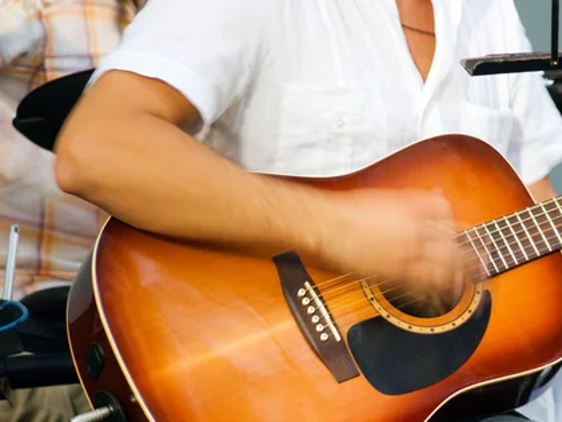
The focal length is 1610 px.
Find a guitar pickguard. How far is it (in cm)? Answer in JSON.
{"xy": [414, 351], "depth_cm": 181.4}
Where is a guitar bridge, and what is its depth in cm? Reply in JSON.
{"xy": [314, 317], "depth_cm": 179.4}
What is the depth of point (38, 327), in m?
2.08
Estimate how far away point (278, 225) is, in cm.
178.0
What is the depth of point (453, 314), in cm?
186.0
